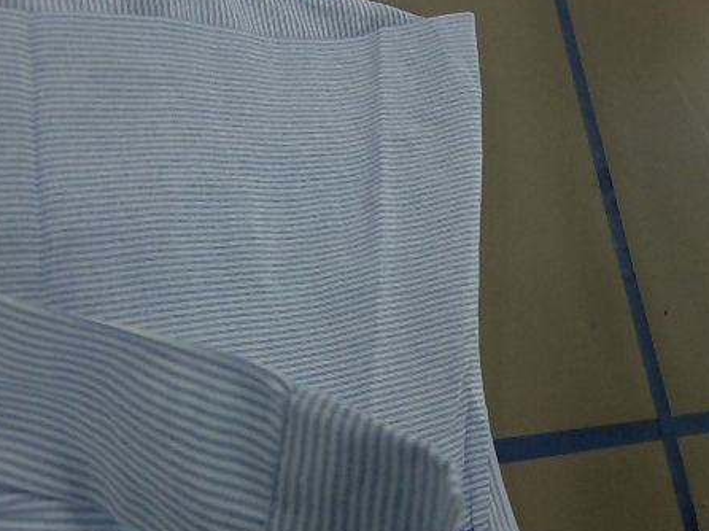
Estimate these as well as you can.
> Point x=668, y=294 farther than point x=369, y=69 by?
approximately 2.5 in
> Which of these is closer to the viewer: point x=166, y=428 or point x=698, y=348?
point x=166, y=428
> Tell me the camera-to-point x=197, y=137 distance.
approximately 10.8 in
